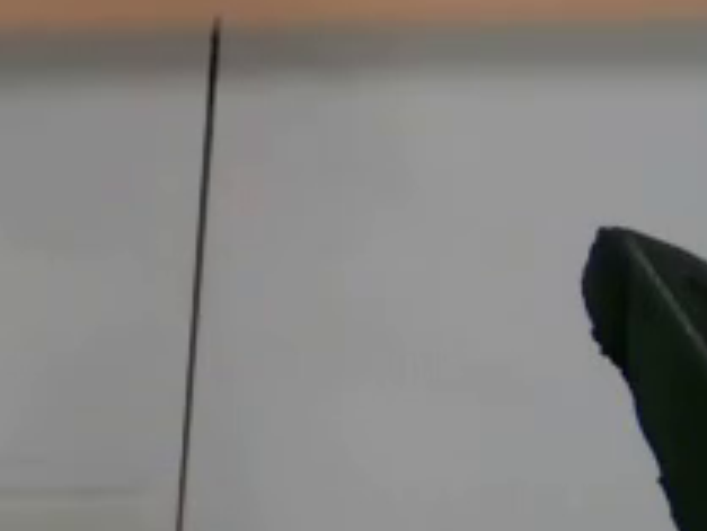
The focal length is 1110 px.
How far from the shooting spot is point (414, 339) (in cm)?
47.3

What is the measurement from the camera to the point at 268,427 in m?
0.50

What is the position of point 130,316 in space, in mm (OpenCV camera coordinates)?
(-88, 20, 427)

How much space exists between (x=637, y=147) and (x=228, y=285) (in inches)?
5.94

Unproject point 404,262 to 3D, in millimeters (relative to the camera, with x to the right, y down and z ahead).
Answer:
(17, -1, 436)

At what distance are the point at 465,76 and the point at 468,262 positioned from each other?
0.10 m

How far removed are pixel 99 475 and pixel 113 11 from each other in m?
0.26

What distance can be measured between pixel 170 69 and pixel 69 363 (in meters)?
0.15

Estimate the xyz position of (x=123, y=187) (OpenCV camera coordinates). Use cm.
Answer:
(-7.9, -2.7, 37.5)

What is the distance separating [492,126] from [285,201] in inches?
2.88

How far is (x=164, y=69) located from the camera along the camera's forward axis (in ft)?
1.10

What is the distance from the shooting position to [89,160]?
0.36 metres

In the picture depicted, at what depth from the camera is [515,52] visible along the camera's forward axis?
36.3 centimetres

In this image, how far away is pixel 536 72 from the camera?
372 mm

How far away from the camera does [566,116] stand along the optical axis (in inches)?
15.34

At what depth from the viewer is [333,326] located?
1.499 ft

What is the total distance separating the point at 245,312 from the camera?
439 millimetres

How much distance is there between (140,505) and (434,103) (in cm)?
25.7
